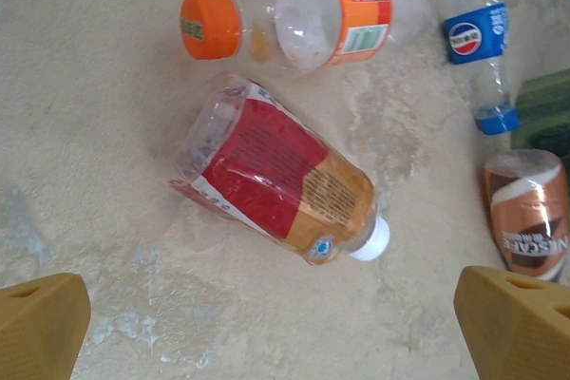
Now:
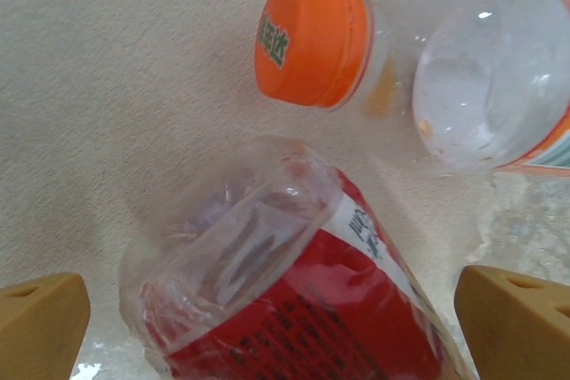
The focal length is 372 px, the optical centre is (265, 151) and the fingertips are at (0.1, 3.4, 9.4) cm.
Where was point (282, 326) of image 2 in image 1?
[246, 142]
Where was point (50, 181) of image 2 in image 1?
[96, 148]
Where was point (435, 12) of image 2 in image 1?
out of view
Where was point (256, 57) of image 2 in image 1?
[186, 42]
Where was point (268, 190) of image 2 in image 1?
[217, 92]
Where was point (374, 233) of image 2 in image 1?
[272, 97]
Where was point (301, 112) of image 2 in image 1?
[219, 68]
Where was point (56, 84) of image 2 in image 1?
[79, 93]
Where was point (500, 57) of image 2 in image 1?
[305, 3]
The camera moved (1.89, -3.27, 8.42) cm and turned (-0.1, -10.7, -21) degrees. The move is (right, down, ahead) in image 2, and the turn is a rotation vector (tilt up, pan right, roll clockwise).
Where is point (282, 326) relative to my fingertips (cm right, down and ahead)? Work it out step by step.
Match in image 1: (246, 142)
Lens distortion: small
With the camera's turn undone = (246, 142) rotated by (0.1, 10.7, 21) degrees = (319, 148)
Shift in y = 148 - 326 = -178 px
Pixels from centre = 148 - 151 = -3 px
Depth = (focal length × move down - pixels from centre × move ahead) / shift = (372 × (-3.27) - (-3) × 8.42) / (-178) = (-1216.44 - (-25.26)) / (-178) = -1191.18 / (-178) = 6.7 cm
Right of the camera = (x - centre x) × depth / focal length = (282 - 265) × 6.7 / 372 = 0.3 cm
Down from the camera = (y - centre y) × depth / focal length = (326 - 151) × 6.7 / 372 = 3.2 cm
From the fingertips = (right, down, depth) - fingertips = (0.3, 3.2, 6.7) - (0.1, 3.4, 9.4) = (0.2, -0.2, -2.7) cm
Between the fingers? maybe
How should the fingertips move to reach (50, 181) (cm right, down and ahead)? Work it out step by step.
Match in image 1: (96, 148)
Lens distortion: small
With the camera's turn undone = (96, 148) rotated by (0.1, 10.7, 21) degrees = (184, 103)
Shift in x = 184 - 50 = 134 px
Pixels from centre = 184 - 265 = -81 px
Depth = (focal length × move right - pixels from centre × move ahead) / shift = (372 × 1.89 - (-81) × 8.42) / 134 = (703.08 - (-682.02)) / 134 = 1385.1 / 134 = 10.3 cm
Right of the camera = (x - centre x) × depth / focal length = (50 - 265) × 10.3 / 372 = -6.0 cm
Down from the camera = (y - centre y) × depth / focal length = (181 - 151) × 10.3 / 372 = 0.8 cm
From the fingertips = (right, down, depth) - fingertips = (-6.0, 0.8, 10.3) - (0.1, 3.4, 9.4) = (-6.1, -2.6, 0.9) cm
Between the fingers? no
